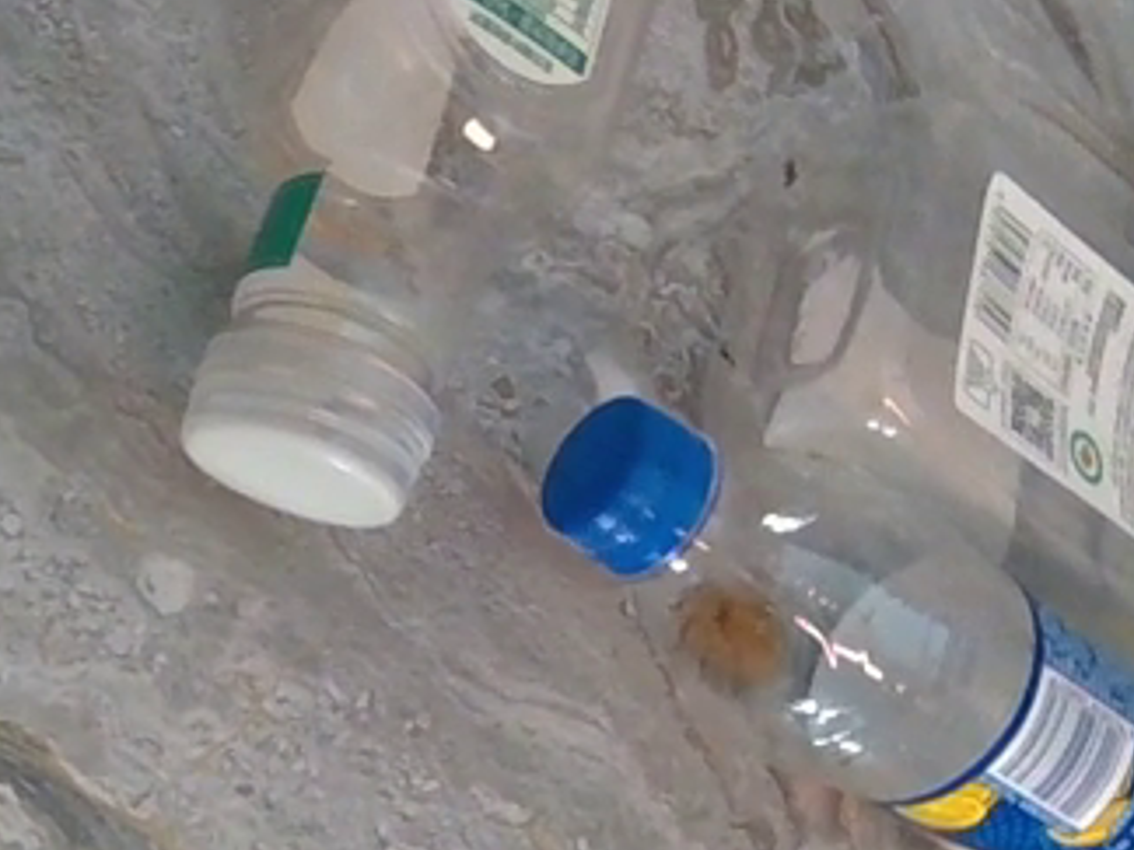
Between the white cap @ (x=306, y=421) and the image centre, which has the smaller pixel x-coordinate, the object or the centre? the object
If this photo were mirrored side-to-side, on which side of centre would the blue-capped bottle @ (x=873, y=655) be: left or right? left
If you stood in front of the camera looking at it, would the blue-capped bottle @ (x=873, y=655) be on your left? yes
If the left half of the photo were blacked out, could you still see the white cap @ (x=306, y=421)? no
